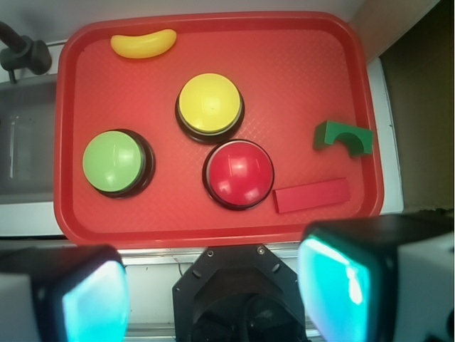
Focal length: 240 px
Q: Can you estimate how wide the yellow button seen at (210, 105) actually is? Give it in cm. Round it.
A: 7cm.
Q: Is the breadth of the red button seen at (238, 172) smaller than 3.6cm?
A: No.
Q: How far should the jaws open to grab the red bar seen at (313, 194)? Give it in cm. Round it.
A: 3cm.
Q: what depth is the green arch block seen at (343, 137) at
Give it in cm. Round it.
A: 29cm.
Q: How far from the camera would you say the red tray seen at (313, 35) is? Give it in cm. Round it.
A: 32cm.
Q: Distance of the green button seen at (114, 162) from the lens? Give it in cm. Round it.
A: 25cm.
